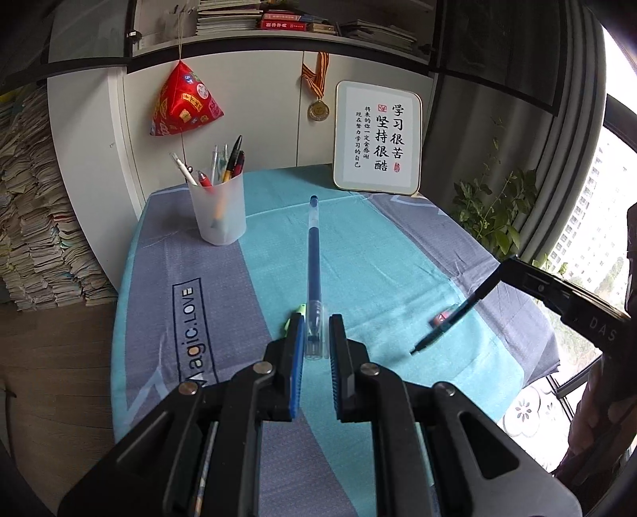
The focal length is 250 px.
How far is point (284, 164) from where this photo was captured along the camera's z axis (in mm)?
742

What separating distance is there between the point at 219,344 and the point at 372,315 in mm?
164

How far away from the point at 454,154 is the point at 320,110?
21.71 inches

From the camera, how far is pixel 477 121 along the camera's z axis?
636mm

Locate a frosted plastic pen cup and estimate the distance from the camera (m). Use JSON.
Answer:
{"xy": [216, 212], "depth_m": 0.291}

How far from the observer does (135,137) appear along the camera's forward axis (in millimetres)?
477

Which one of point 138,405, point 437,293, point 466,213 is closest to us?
point 138,405

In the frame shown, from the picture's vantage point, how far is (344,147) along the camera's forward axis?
444 mm

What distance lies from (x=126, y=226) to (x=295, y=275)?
65.1 centimetres

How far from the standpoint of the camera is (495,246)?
0.619m

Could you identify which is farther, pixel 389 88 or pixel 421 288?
pixel 389 88

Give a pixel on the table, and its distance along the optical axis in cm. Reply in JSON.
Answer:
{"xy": [358, 254], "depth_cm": 33.4}

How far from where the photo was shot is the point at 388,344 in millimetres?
234

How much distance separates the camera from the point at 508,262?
137 mm

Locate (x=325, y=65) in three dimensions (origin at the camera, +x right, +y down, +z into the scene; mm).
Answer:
(16, -565, 545)

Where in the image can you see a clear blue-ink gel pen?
[314, 254]

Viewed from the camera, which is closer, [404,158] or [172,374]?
[172,374]

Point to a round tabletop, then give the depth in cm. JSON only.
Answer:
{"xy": [166, 254], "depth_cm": 29.7}

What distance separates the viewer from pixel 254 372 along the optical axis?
7.7 cm

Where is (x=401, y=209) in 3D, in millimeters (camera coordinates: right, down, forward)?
(154, -95, 439)

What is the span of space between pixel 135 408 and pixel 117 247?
704mm
